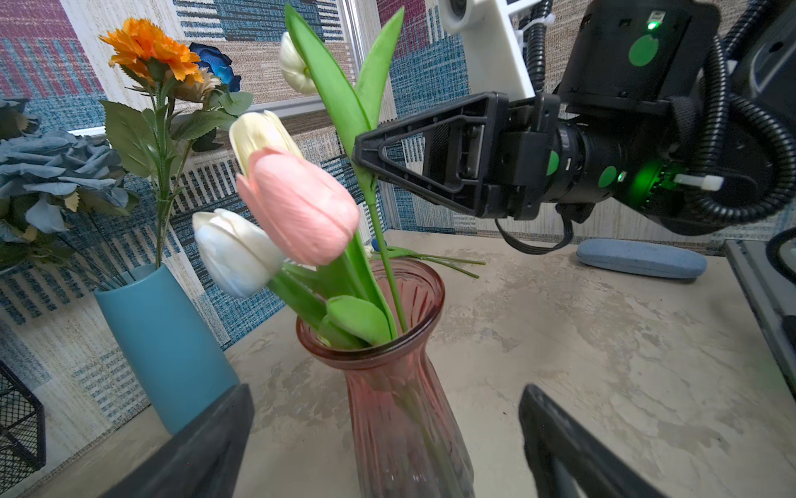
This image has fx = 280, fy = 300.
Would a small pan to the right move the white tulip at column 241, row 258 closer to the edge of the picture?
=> yes
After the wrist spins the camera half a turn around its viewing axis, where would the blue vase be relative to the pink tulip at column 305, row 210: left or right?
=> right
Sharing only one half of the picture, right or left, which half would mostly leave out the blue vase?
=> right
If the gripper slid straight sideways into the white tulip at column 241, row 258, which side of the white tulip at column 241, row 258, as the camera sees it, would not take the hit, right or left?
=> left
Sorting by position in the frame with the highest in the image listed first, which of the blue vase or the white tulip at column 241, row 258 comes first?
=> the white tulip
